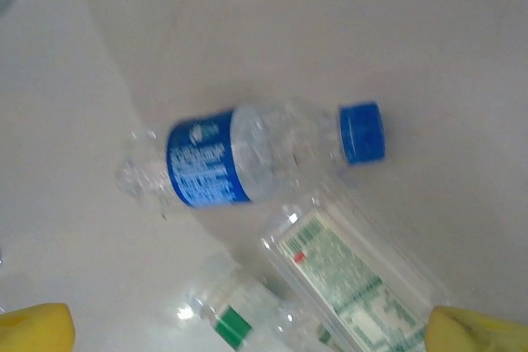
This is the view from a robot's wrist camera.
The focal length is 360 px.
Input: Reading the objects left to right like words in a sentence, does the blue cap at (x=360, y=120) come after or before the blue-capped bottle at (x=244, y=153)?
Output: after
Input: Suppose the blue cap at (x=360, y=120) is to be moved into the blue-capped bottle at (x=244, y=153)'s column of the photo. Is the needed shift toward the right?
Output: no
